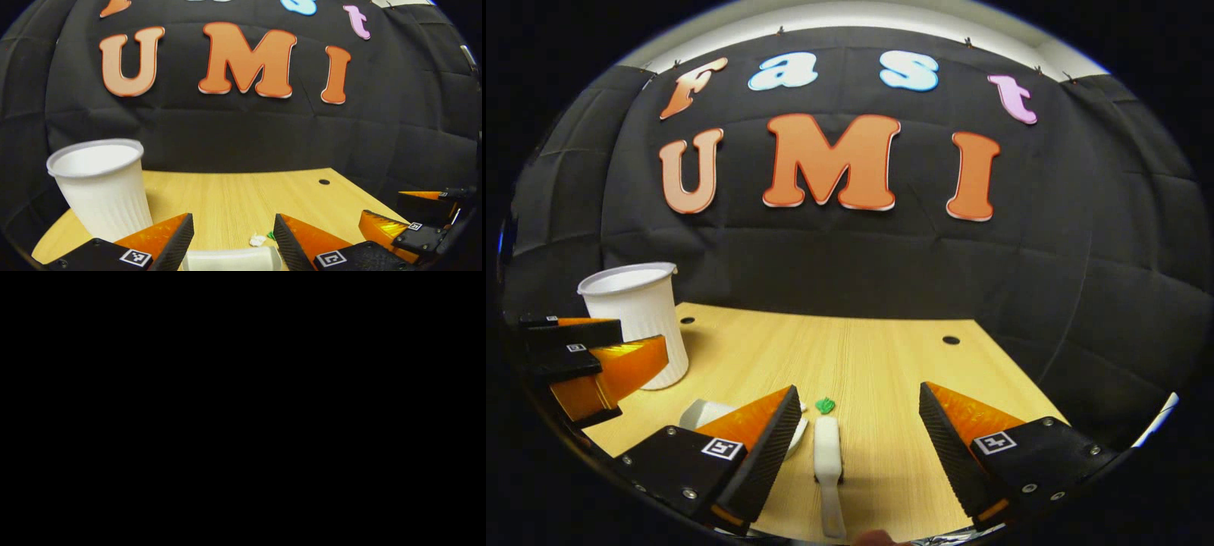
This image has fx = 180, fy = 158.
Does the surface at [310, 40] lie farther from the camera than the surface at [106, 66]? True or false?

true

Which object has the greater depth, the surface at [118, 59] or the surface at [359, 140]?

the surface at [359, 140]

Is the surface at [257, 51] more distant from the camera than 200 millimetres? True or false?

true

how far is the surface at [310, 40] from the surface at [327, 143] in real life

508 millimetres

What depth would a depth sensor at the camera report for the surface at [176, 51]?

486 millimetres

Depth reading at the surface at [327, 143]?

703 millimetres

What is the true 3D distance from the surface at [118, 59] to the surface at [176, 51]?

220 millimetres

